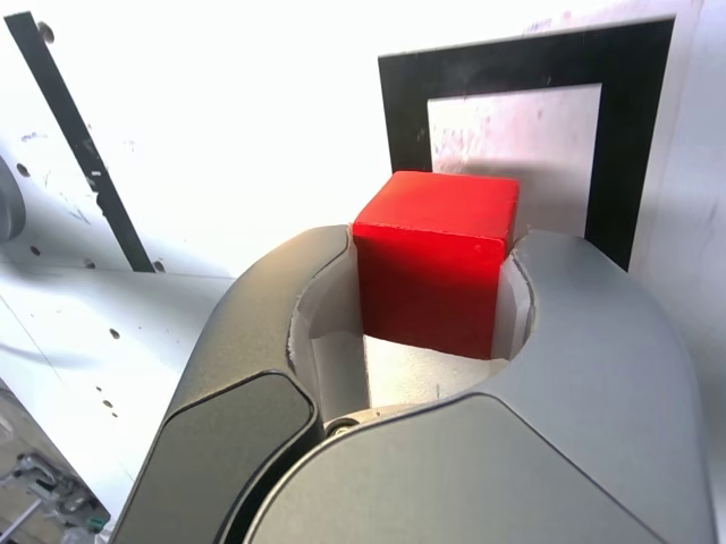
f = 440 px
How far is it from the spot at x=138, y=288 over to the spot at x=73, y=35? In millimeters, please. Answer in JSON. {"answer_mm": 157}
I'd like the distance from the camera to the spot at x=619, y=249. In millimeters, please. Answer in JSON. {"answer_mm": 180}
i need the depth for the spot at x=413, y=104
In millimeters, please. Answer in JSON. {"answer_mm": 177}
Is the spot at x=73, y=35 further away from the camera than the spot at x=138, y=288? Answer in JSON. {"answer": false}
